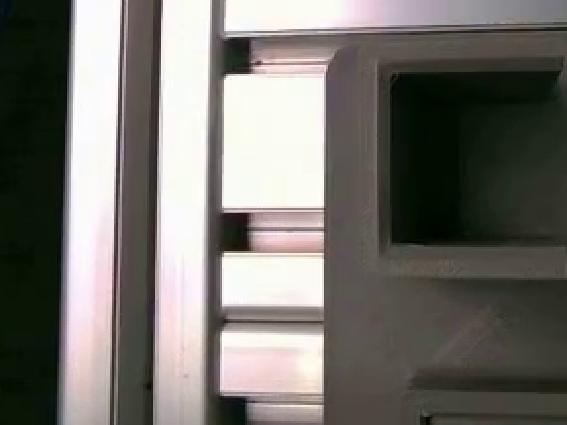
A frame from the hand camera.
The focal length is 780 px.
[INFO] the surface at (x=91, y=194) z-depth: 183 millimeters
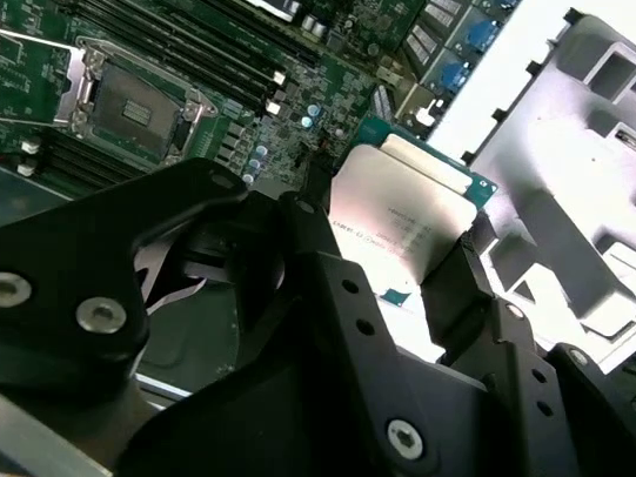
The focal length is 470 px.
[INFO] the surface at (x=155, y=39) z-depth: 318 millimeters
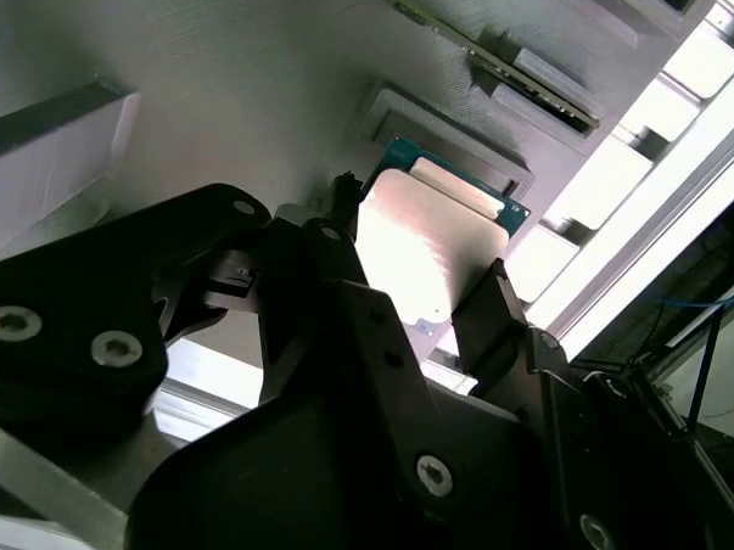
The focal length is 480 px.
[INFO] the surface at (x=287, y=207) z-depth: 126 millimeters
